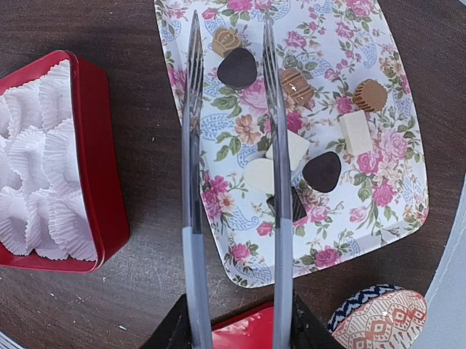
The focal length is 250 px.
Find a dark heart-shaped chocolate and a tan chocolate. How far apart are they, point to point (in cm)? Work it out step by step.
Dark heart-shaped chocolate: at (321, 172), depth ~ 19.1 cm
Tan chocolate: at (371, 94), depth ~ 18.3 cm
Gap across the image ~ 8.2 cm
Depth gap = 19.1 - 18.3 = 0.8 cm
Distance = sqrt(gap across the image**2 + depth gap**2) = sqrt(8.2**2 + 0.8**2) = 8.2 cm
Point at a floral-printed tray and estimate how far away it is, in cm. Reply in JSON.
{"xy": [337, 40], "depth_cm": 19.5}
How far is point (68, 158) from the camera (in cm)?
19.3
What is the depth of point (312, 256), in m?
0.21
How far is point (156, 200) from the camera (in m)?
0.21
